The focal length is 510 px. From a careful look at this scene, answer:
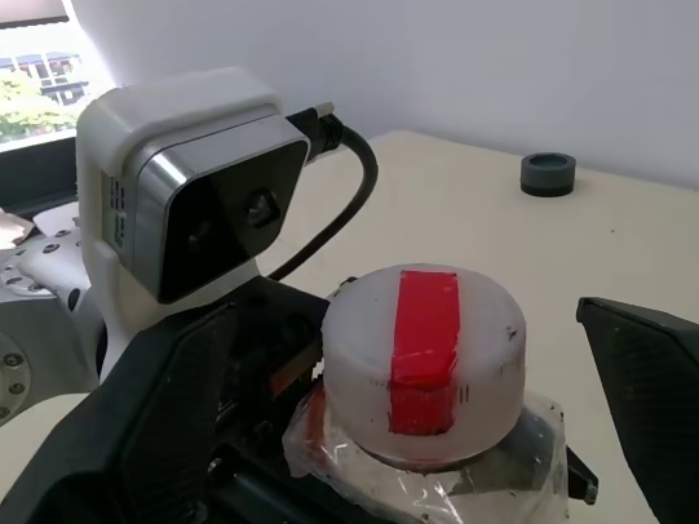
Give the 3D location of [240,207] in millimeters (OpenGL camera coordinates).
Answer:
(-25, 13, -118)

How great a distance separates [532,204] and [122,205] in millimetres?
504

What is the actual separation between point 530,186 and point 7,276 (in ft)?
1.682

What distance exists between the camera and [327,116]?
0.467 feet

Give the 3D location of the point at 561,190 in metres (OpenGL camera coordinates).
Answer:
(0.234, 0.079, -0.555)

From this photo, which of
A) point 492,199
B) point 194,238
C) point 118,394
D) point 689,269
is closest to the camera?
point 118,394

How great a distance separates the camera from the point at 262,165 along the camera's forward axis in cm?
11.4

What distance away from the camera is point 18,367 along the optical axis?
0.613 feet

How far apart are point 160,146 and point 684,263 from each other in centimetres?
44.1

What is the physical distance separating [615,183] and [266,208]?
0.545 meters

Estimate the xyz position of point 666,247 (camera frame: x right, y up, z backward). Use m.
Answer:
(0.278, 0.013, -0.437)

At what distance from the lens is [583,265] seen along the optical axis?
43.2 cm

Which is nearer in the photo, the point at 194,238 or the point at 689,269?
the point at 194,238

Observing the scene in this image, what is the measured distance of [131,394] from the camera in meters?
0.066

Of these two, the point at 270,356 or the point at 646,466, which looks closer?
the point at 646,466

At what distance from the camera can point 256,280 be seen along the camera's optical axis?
16.5 centimetres

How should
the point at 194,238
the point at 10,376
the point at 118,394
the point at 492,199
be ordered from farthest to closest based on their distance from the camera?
the point at 492,199 > the point at 10,376 > the point at 194,238 > the point at 118,394

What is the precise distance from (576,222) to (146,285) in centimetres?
46.7

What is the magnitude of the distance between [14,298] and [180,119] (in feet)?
0.379

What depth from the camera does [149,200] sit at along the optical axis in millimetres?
104

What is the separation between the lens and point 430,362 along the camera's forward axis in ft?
0.280

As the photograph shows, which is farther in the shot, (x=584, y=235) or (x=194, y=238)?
(x=584, y=235)

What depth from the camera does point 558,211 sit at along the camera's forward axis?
1.726 feet
